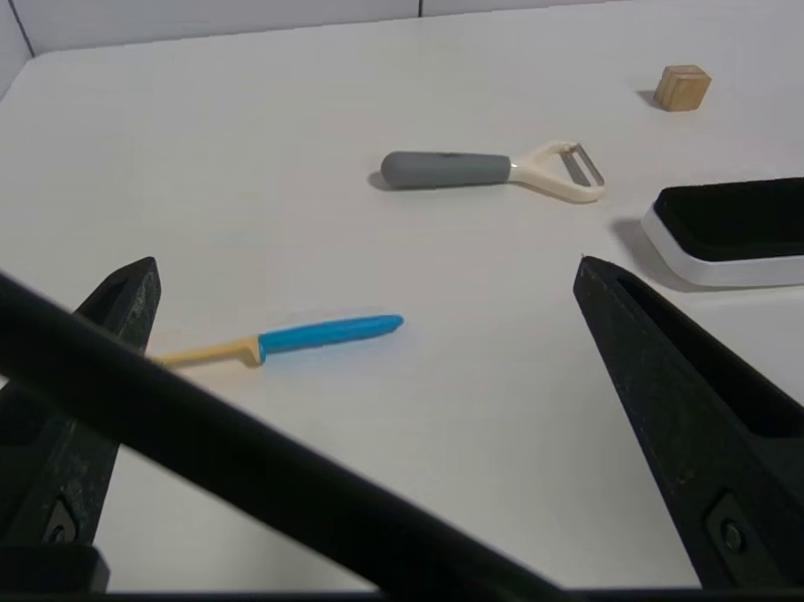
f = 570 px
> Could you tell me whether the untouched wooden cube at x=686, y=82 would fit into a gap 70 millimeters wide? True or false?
true
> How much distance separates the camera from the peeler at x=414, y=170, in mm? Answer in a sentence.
It's about 374 millimeters away.
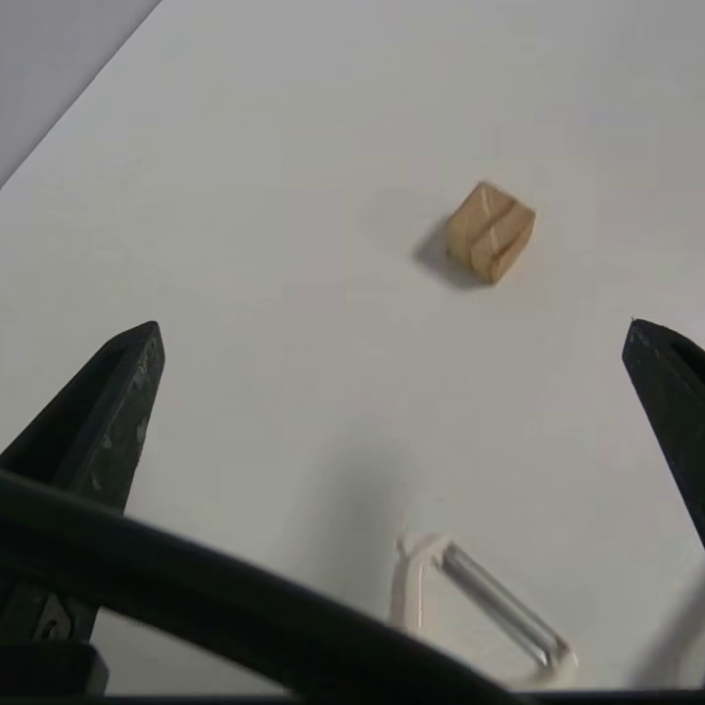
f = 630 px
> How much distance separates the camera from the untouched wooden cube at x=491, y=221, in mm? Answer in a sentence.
It's about 236 millimeters away.
